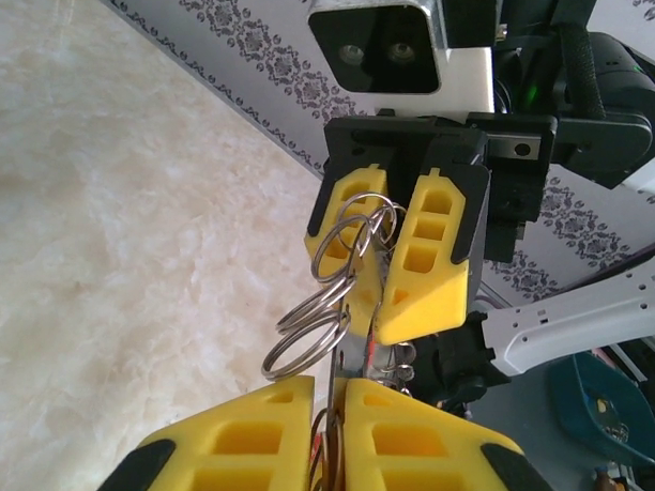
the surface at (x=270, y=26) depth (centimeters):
64.7
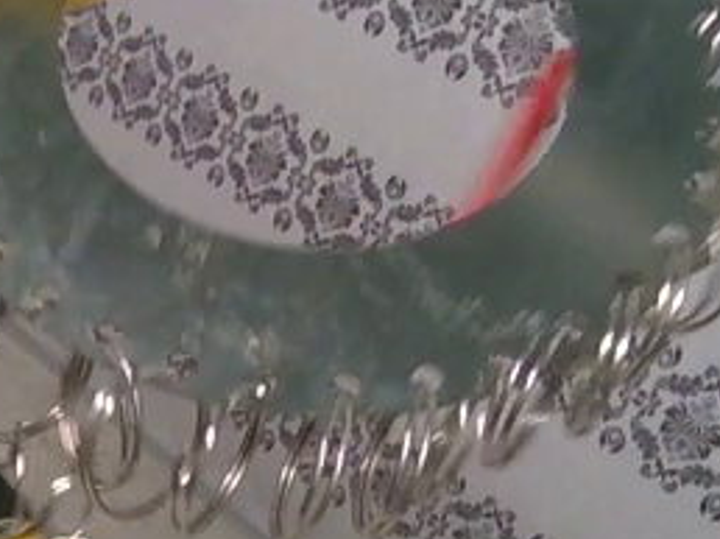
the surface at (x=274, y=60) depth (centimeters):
70.7
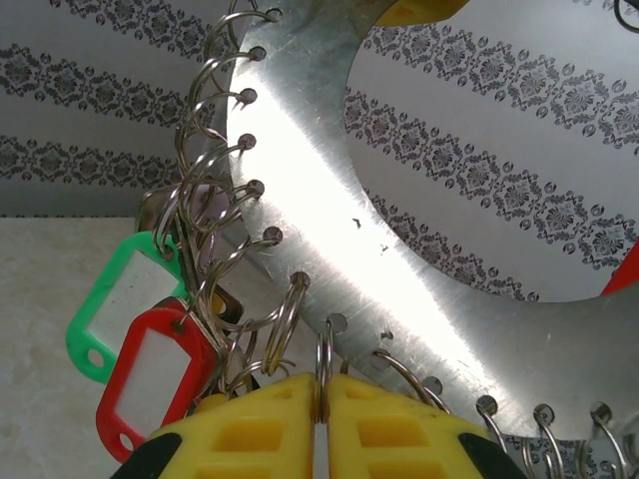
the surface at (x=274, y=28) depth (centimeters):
9.6
